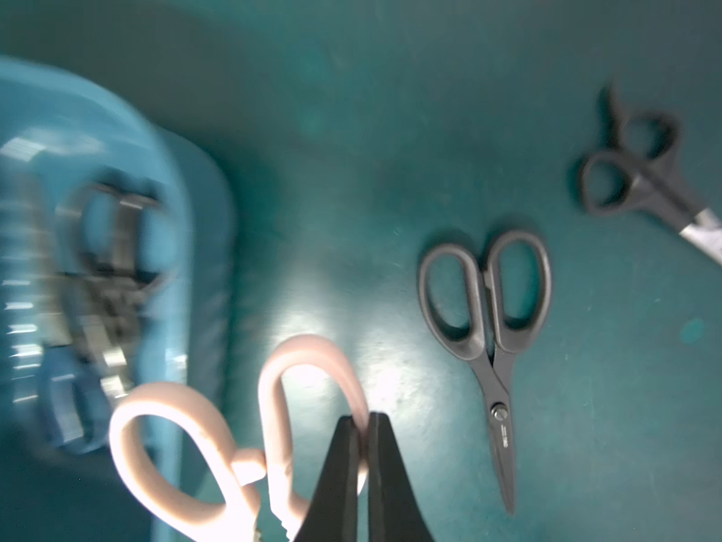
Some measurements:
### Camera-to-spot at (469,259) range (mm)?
171 millimetres

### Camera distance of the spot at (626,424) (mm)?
192 millimetres

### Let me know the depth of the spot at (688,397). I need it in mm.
187 millimetres

